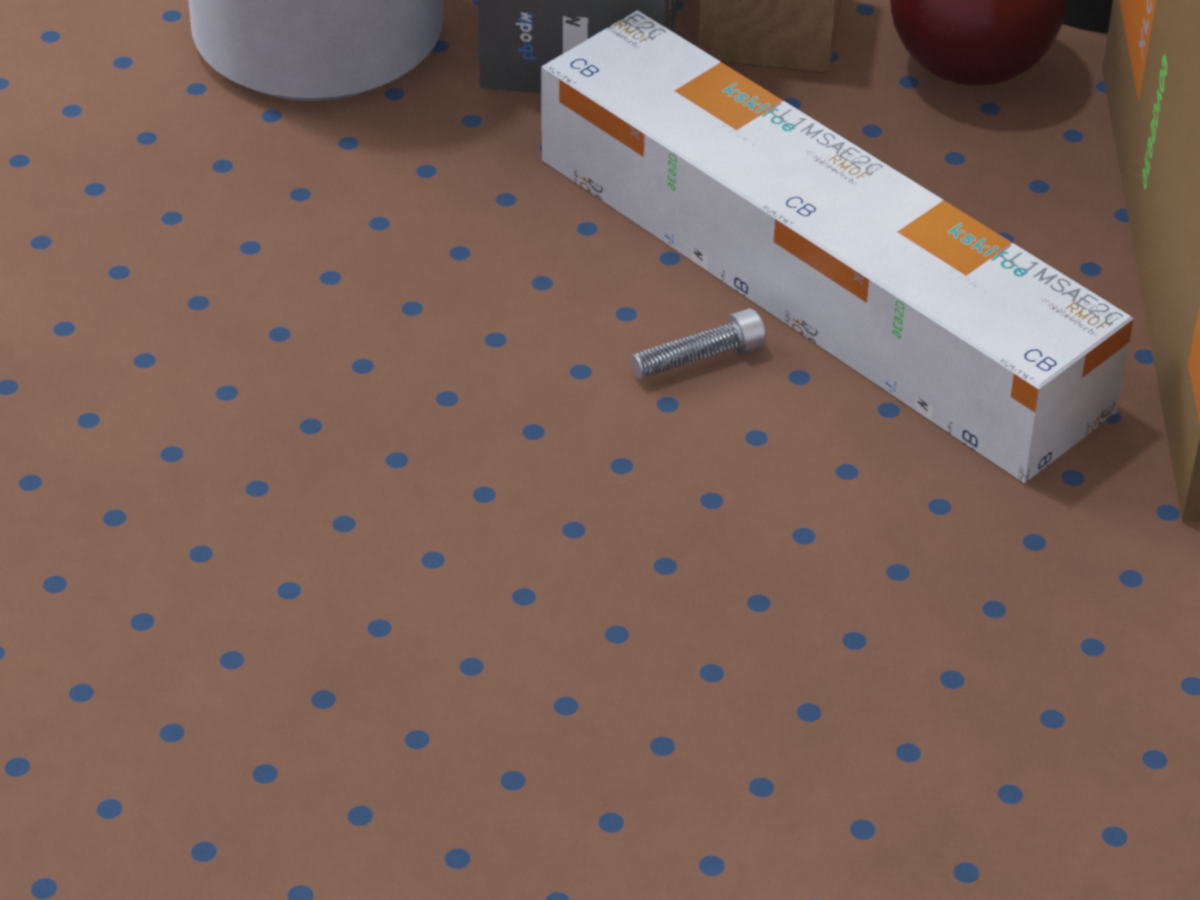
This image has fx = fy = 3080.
### Give me the depth of the box at (836, 244). Use centimeters.
Depth: 89cm.

### Depth to the bolt at (703, 345), please. Use centimeters.
The bolt at (703, 345) sits about 90cm away.

### What's the camera depth reading for the spot at (187, 7)? Use centimeters.
Maybe 103cm.

### Work out how far the spot at (674, 31) is from the camera's viewpoint. Use centimeters.
The spot at (674, 31) sits about 103cm away.

